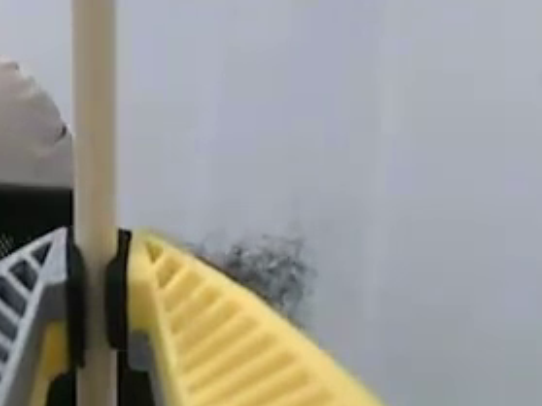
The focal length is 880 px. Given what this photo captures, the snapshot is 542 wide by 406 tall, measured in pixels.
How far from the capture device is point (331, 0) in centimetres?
159.1

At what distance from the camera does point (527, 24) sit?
47.77 inches

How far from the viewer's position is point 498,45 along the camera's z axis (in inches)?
49.24

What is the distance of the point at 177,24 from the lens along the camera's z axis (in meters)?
1.923

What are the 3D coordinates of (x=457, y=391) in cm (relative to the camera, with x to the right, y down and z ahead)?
(23.5, 23.8, 123.0)

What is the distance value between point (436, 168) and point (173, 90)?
2.523 ft

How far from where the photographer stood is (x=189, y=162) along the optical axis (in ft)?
6.296

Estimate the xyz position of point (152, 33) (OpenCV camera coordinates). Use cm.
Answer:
(-25.8, -37.2, 191.9)

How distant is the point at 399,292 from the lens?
53.34 inches

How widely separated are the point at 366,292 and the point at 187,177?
24.39 inches

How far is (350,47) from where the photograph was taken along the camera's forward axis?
5.026ft

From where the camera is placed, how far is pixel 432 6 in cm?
138.0

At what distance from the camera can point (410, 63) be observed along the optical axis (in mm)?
1404

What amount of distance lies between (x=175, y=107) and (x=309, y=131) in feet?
1.430

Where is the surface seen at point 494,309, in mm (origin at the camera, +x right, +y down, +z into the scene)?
(276, 130, 1193)

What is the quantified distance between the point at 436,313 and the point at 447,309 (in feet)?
0.087
